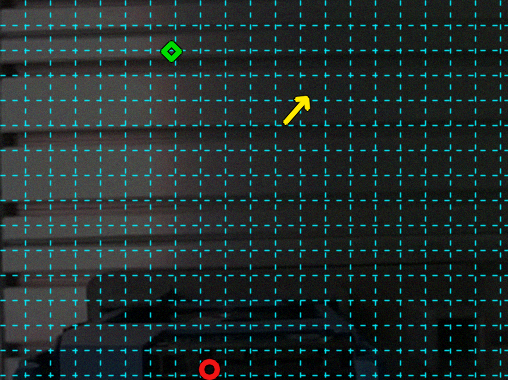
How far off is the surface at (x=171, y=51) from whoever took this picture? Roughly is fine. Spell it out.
Three hundred fifty-nine millimetres.
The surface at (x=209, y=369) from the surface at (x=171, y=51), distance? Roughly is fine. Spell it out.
Two hundred fifteen millimetres.
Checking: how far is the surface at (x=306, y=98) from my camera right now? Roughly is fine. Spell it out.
Three hundred fifty-seven millimetres.
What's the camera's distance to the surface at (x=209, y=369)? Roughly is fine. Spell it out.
One hundred ninety-six millimetres.
